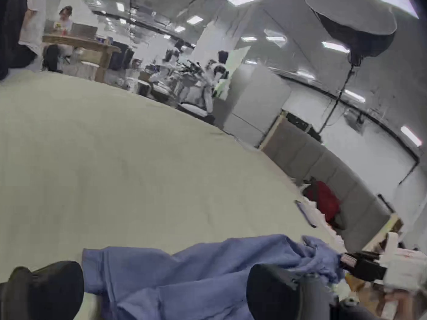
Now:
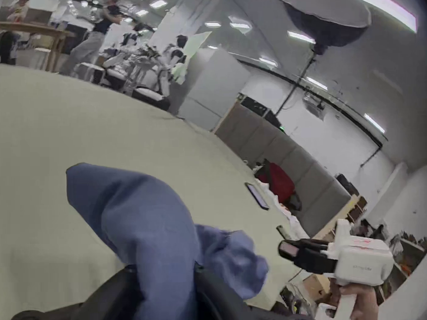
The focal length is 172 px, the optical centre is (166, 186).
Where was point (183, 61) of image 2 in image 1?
[225, 77]
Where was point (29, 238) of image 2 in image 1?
[120, 239]
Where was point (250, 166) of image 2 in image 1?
[297, 184]
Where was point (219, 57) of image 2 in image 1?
[260, 72]
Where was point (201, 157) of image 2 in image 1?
[256, 173]
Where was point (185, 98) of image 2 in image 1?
[229, 114]
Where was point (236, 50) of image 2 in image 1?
[274, 64]
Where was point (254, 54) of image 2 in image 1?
[291, 67]
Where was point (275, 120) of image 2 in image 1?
[318, 137]
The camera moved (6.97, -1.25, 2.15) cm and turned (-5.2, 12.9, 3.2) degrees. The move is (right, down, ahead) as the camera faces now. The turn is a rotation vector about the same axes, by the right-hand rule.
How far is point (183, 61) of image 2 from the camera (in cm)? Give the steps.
Same point in image 1: (225, 77)
Lens distortion: too large to triangulate
Estimated depth ~ 246.3 cm
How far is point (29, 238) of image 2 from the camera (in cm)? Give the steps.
Same point in image 1: (120, 239)
Lens distortion: too large to triangulate
Estimated depth ~ 15.4 cm
